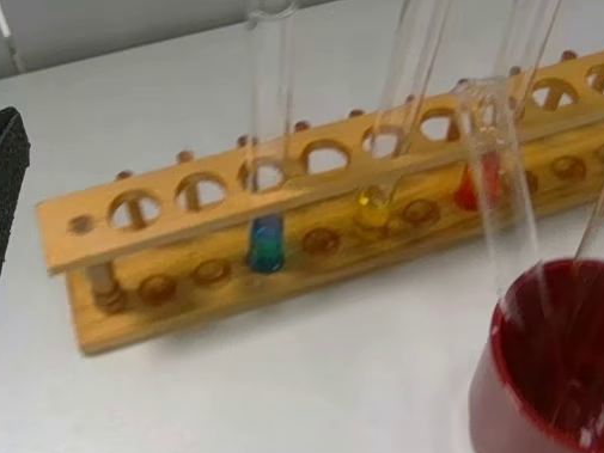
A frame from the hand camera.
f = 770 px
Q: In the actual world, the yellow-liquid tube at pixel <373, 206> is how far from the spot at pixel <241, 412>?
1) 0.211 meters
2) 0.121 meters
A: 2
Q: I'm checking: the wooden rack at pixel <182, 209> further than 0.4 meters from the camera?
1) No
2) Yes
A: 1
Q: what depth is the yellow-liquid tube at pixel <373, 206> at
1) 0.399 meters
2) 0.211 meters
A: 1
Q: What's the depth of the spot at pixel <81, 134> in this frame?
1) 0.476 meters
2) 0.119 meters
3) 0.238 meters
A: 1
